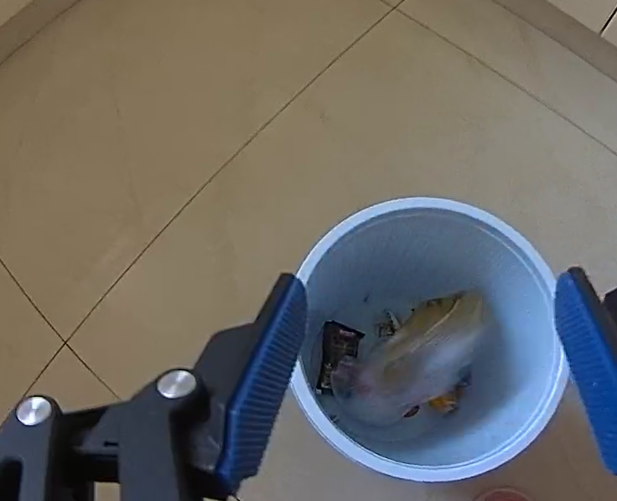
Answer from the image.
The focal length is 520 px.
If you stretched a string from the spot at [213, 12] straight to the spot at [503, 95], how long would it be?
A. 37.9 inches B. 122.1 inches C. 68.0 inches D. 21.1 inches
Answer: D. 21.1 inches
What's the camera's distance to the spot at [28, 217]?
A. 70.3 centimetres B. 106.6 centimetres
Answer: A. 70.3 centimetres
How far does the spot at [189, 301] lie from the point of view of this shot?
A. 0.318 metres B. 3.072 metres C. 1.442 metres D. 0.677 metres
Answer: D. 0.677 metres
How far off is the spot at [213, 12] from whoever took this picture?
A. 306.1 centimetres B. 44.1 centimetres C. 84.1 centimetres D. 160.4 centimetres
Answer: C. 84.1 centimetres
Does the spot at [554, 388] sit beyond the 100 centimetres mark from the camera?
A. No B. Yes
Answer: A. No
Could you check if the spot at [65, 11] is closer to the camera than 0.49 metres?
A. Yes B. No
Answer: B. No
